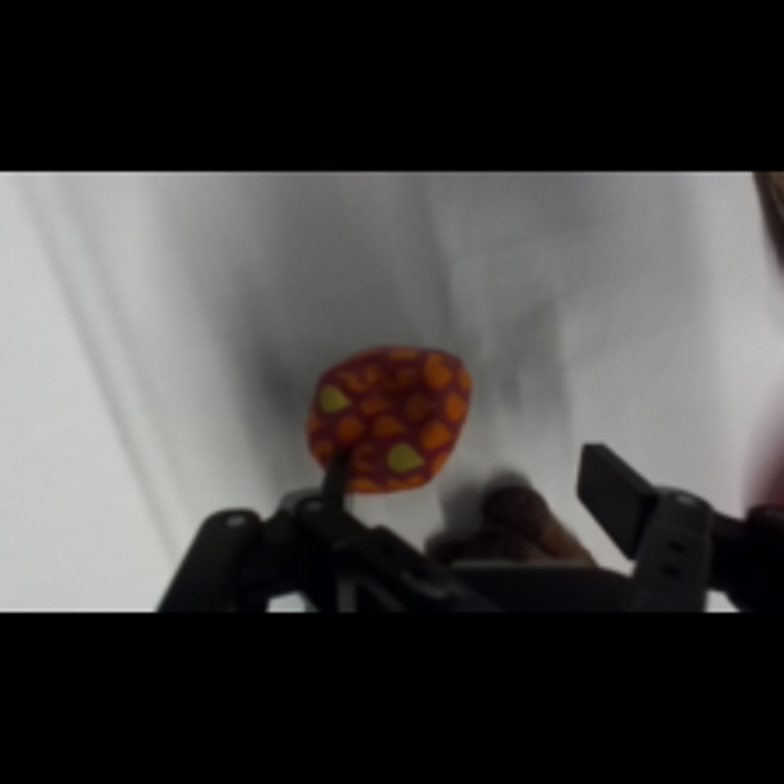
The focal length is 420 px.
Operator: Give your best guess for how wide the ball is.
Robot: 59 mm.
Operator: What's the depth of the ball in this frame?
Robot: 159 mm.
